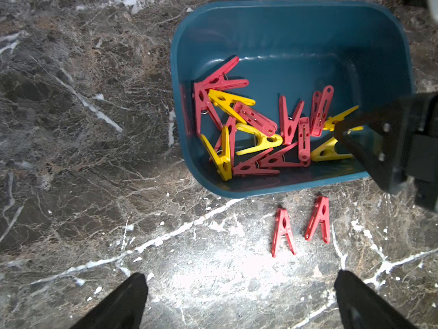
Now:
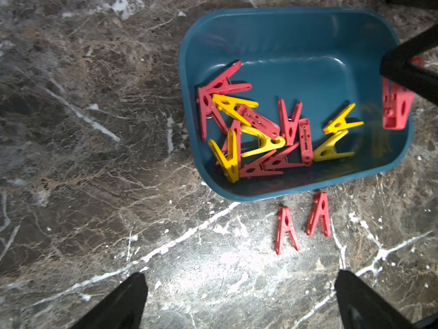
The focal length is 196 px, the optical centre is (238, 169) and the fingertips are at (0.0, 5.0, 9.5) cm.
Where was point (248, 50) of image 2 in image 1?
[247, 45]
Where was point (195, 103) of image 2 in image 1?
[190, 98]
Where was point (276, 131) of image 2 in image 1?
[272, 129]
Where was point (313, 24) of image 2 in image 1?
[315, 19]
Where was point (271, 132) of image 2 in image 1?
[267, 130]
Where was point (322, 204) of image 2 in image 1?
[323, 209]
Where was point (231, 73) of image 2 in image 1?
[228, 69]
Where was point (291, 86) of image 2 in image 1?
[292, 85]
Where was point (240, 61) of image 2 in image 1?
[237, 56]
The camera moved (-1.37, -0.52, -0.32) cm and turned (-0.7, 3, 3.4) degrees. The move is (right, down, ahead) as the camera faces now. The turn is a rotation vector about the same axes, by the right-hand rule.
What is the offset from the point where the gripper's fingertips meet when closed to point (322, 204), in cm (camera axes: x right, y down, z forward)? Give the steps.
Same point in image 1: (323, 209)
Lens distortion: small
Without the rotation = (323, 209) rotated by (0.7, -3, -3.4) degrees = (313, 201)
Disparity in x = 313 - 322 = -9 px, too small to triangulate
Depth ~ 25.7 cm
Right of the camera ~ 11.1 cm
Down from the camera ~ 4.4 cm
Offset = (right, down, depth) - fingertips = (11.1, 4.4, 25.7) - (0.0, 5.0, 9.5) = (11.1, -0.6, 16.2) cm
Between the fingers? no
